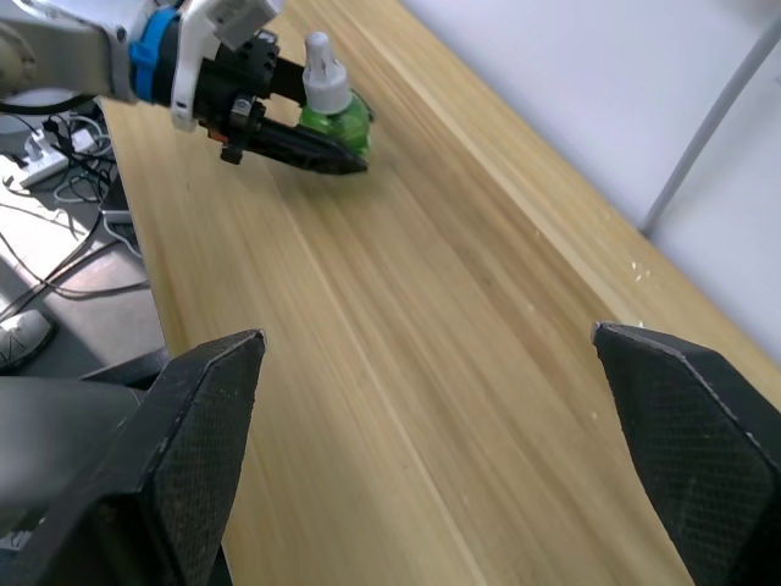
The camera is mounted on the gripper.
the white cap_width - 28 millimeters
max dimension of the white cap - 49 millimeters
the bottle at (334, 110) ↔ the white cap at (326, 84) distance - 18 millimeters
